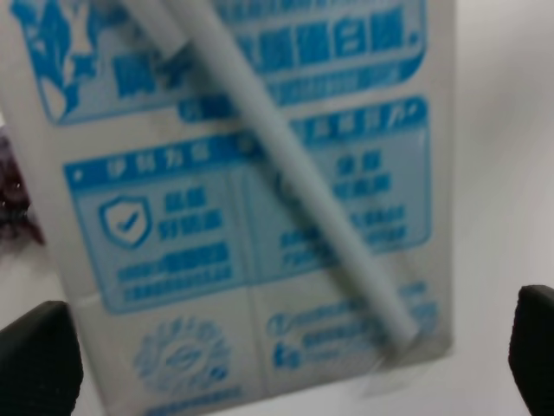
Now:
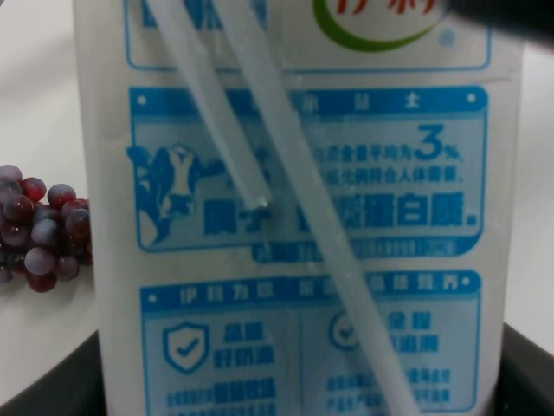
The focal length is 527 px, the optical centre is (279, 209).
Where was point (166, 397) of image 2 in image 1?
moved
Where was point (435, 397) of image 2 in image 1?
moved
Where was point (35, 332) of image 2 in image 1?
[43, 285]
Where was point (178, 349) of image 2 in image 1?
moved
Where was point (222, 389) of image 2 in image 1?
moved
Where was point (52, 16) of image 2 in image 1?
out of view
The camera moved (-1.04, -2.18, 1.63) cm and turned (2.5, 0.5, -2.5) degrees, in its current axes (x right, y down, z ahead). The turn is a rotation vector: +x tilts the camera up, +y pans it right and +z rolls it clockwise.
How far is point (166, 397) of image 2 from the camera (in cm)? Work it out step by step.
Same point in image 1: it moved, so can't triangulate
Depth ≈ 7.5 cm
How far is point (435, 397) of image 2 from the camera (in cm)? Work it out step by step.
Same point in image 1: it moved, so can't triangulate
Depth ≈ 7.5 cm
